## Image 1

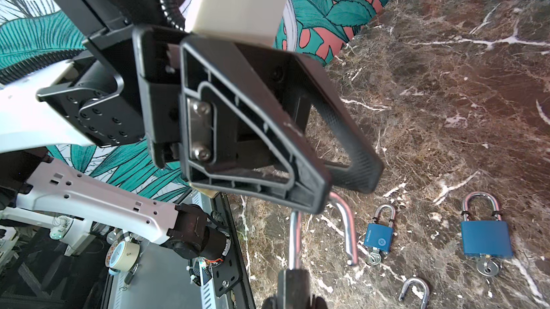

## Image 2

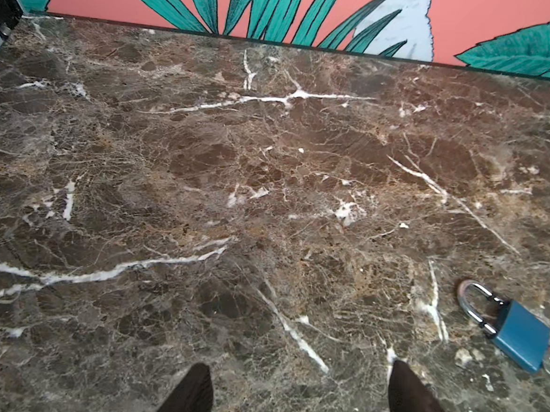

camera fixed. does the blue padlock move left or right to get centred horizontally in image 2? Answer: Left.
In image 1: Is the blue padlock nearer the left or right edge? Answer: Right.
